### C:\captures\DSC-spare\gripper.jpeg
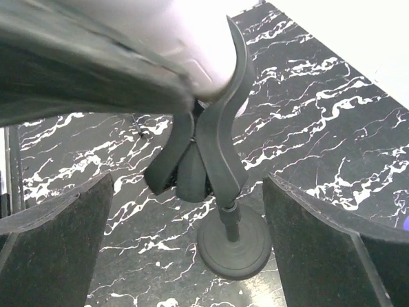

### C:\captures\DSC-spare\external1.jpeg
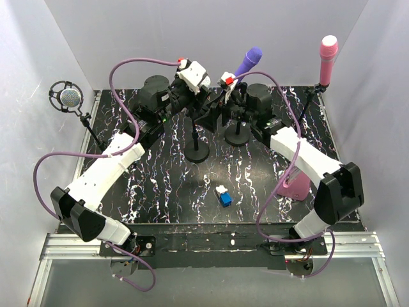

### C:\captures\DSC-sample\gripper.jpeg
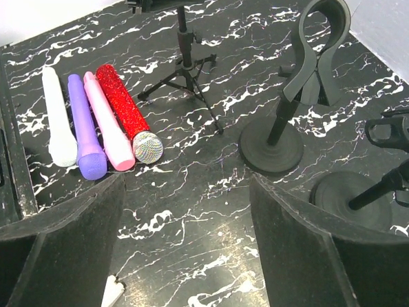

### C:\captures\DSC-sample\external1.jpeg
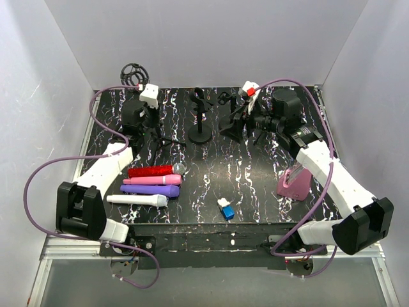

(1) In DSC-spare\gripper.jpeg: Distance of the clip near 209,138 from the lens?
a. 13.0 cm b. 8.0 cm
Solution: a
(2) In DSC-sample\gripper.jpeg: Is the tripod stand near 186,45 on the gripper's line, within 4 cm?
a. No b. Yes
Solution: a
